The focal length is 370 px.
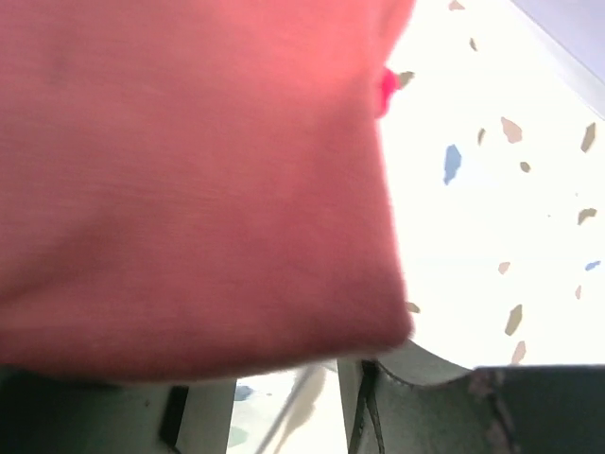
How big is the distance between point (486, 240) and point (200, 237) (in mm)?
182

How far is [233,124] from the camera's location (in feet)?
0.223

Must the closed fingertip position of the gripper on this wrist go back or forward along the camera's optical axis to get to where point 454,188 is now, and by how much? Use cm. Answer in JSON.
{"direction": "forward", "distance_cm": 4.4}

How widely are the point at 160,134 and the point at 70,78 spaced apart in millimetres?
17

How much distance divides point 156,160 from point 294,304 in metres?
0.034

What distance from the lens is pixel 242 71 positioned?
0.070 meters

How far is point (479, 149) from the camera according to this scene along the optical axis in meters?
0.195

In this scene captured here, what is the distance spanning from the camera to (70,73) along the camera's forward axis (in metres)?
0.060

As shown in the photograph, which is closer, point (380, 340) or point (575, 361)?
point (380, 340)

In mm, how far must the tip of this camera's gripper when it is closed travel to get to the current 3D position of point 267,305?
86

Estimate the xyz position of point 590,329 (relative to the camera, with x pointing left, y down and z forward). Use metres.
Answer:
(-0.185, 0.065, 0.239)

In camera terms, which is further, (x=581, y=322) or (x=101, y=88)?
(x=581, y=322)

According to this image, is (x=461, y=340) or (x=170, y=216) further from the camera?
(x=461, y=340)

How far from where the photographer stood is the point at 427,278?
0.632 feet

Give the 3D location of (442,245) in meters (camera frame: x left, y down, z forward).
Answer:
(-0.071, 0.008, 0.193)

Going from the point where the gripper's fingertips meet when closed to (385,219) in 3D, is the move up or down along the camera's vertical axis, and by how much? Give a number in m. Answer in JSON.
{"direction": "up", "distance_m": 0.026}

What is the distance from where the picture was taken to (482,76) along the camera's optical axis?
190 mm

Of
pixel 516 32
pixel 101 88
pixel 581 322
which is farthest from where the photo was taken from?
pixel 581 322

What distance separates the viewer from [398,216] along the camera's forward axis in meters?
0.183

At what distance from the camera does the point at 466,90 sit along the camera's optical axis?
0.188m

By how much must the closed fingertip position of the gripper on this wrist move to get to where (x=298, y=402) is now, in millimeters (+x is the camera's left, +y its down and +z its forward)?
(-3, 58, 28)

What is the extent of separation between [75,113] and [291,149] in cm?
3.7

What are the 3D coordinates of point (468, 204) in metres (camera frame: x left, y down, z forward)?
(-0.085, -0.014, 0.196)

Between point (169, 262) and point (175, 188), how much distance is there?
1.2cm

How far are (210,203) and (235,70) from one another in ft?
0.087

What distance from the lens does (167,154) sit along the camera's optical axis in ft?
0.206

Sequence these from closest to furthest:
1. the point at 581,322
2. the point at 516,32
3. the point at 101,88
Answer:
the point at 101,88
the point at 516,32
the point at 581,322
